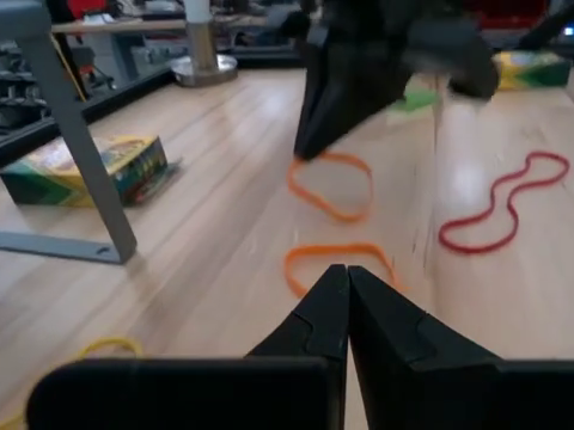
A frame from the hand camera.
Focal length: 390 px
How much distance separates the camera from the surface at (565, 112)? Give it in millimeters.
358
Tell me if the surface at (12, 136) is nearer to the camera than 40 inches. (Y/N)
Y
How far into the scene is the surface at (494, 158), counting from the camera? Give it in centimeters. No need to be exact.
30
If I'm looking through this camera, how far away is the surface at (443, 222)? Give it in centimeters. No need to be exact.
23
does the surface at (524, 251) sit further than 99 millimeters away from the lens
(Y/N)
Y
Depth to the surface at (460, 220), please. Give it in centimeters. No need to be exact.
23
